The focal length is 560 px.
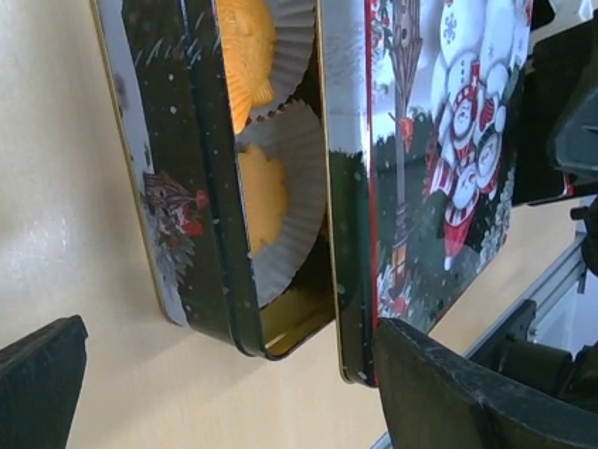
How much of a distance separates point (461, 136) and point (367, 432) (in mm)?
233

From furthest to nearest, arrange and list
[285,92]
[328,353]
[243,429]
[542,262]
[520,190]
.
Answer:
1. [542,262]
2. [520,190]
3. [328,353]
4. [243,429]
5. [285,92]

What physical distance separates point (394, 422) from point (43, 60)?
147mm

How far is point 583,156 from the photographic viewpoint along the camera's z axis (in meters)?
0.295

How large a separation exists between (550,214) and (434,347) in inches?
23.14

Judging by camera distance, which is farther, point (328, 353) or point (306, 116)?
point (328, 353)

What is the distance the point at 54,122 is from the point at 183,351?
0.111 m

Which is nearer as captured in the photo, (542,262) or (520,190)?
(520,190)

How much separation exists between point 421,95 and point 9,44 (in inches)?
5.43

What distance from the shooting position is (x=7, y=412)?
0.098 m

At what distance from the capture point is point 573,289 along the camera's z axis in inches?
31.22

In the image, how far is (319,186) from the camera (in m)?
0.254

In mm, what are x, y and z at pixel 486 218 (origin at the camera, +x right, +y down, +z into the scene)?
(96, -2, 295)

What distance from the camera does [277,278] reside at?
249mm

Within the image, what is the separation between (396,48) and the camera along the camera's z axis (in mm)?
187

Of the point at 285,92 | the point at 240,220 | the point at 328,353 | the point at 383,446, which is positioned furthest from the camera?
the point at 383,446

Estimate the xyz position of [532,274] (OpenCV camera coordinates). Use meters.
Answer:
(0.257, 0.056, 0.634)

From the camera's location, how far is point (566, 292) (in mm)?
758

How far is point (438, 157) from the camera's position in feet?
0.755

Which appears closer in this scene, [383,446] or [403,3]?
[403,3]

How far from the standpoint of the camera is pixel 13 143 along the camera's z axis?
0.165 metres

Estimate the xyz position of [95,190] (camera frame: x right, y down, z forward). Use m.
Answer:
(-0.071, -0.012, 0.190)

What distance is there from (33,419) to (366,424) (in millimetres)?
308
